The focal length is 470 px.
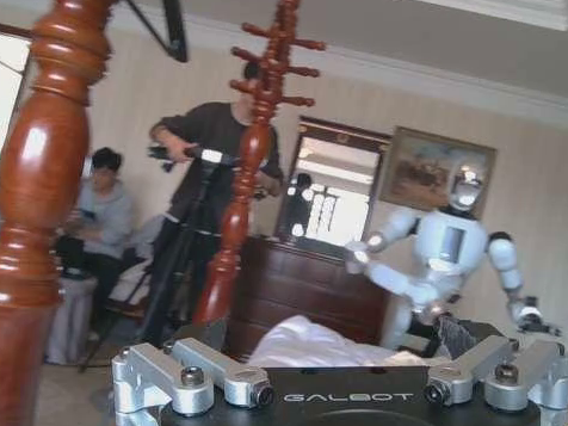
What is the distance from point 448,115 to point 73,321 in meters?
3.020

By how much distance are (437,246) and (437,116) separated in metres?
2.160

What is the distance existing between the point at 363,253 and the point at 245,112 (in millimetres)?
958

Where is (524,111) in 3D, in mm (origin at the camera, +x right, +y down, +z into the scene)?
(1914, -808, 3639)

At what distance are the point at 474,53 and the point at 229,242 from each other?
2.705m

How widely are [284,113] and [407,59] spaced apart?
1057 mm

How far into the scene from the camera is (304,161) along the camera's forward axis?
3.724 metres

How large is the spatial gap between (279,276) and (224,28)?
2133 mm

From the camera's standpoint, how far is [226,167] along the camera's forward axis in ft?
7.257

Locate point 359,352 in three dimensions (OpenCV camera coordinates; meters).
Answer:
(0.253, 0.464, 1.545)

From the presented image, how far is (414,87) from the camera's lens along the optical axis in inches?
147.53

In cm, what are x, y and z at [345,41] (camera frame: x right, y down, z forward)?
(47.8, -132.8, 362.3)

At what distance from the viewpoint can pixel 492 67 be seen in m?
3.392

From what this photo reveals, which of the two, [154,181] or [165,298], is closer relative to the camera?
[165,298]

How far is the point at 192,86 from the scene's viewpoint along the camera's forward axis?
3.944m

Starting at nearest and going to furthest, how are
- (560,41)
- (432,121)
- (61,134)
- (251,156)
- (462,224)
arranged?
(61,134), (251,156), (462,224), (560,41), (432,121)

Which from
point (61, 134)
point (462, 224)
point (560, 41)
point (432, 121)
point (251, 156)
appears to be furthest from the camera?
point (432, 121)

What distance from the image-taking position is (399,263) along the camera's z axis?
3.659 meters

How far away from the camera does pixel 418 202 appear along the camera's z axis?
3.675 m

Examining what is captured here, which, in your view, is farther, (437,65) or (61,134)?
(437,65)

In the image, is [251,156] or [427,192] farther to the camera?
[427,192]

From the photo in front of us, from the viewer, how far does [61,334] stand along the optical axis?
2535 millimetres

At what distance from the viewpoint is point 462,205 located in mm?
1844
